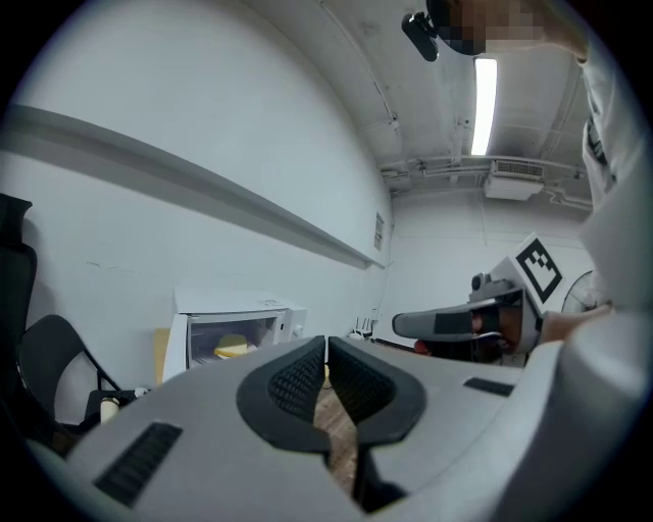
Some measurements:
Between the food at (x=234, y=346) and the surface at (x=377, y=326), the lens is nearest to the food at (x=234, y=346).
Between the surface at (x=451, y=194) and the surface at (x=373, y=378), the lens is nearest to the surface at (x=373, y=378).
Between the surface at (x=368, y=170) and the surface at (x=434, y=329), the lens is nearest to the surface at (x=434, y=329).
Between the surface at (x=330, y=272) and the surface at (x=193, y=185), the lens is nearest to the surface at (x=193, y=185).
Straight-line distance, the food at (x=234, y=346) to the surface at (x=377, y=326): 274.7 centimeters.
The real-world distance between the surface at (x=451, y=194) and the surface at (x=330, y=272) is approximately 302.9 centimeters.
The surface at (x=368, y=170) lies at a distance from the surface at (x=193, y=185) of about 213.4 centimeters.
